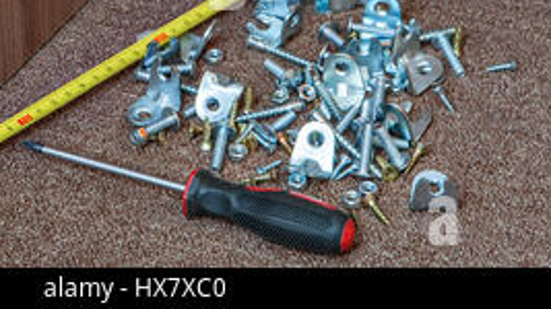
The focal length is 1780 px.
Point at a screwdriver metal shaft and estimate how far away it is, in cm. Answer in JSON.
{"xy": [104, 167], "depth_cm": 99.9}
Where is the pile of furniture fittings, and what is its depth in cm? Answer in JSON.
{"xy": [312, 93], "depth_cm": 104.8}
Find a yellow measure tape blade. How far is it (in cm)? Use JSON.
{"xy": [126, 58], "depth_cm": 107.3}
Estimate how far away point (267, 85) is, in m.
1.065
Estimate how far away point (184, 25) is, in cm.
110.3
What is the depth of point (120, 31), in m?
1.110
